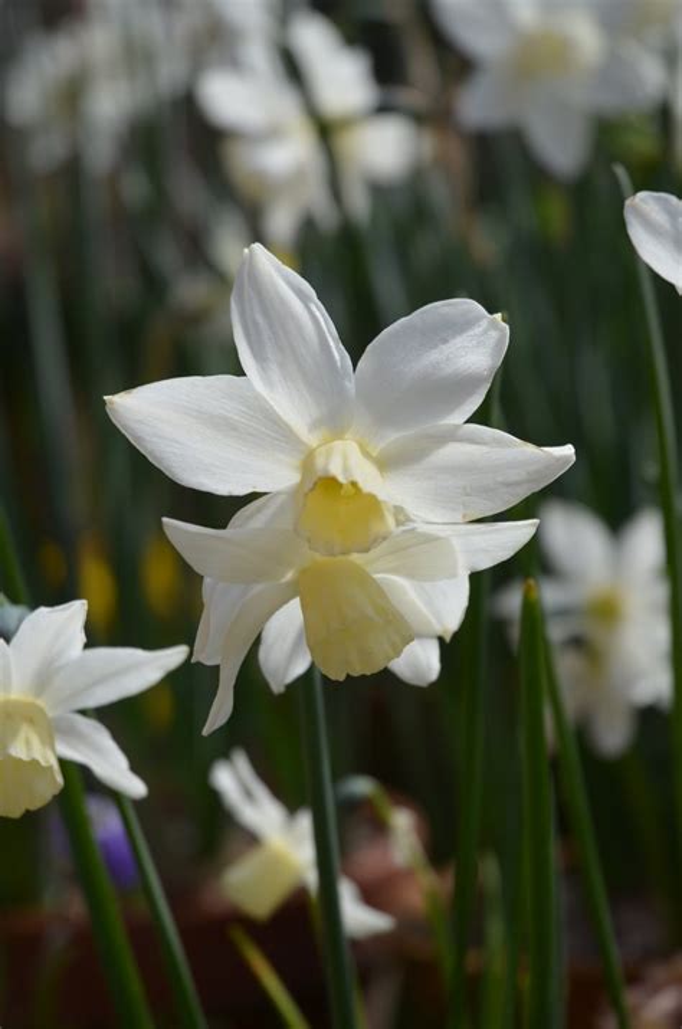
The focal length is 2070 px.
What depth does the camera see the daffodil petal at (x=210, y=433) at in m? Tell me briefly. Somewhere near 0.257 metres.
Could you estimate how far the flower center cup at (x=348, y=619) is from the camera in m? Tell me briefly. Looks like 0.254 metres.
Which one is farther, camera-wise: the out-of-focus white blossom at (x=603, y=616) or the white daffodil flower at (x=344, y=416)? Tell me briefly. That's the out-of-focus white blossom.
the surface at (x=524, y=406) further from lens than the surface at (x=369, y=500)
Answer yes or no. Yes
From the camera, how far is the surface at (x=535, y=289) in m? Tell me briefly. Approximately 0.652 metres.
How far is the surface at (x=535, y=289) away from the surface at (x=369, y=500) in m? Tell me briefly. Best guess: 0.407 metres.
Please report the distance between the lens and the surface at (x=203, y=796). In m, please. Tell me briefly. That's 0.567 metres.
distance from the daffodil petal at (x=210, y=433) to the out-of-focus white blossom at (x=603, y=616) in m? Tell me briefly. About 0.252 metres, straight-line.
